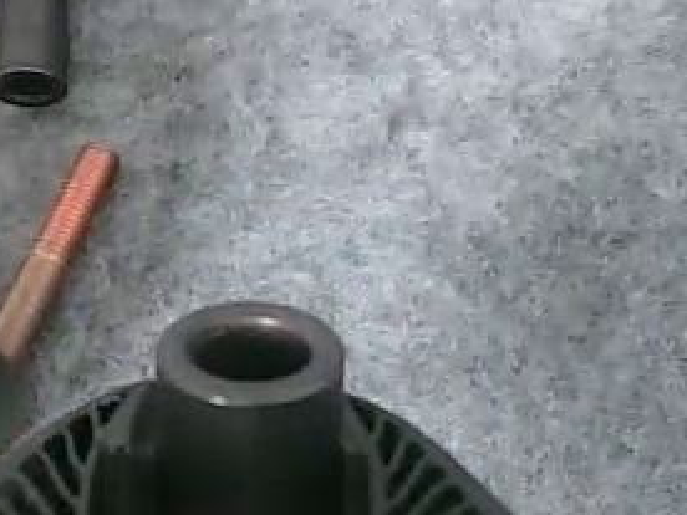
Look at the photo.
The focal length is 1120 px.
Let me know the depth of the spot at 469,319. About 8.9 in.
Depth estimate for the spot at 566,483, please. About 8.4 in.
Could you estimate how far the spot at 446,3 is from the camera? About 9.8 in.
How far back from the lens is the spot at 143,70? About 10.4 in.
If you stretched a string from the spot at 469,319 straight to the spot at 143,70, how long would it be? About 3.9 in.
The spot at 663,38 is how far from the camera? About 9.2 in.
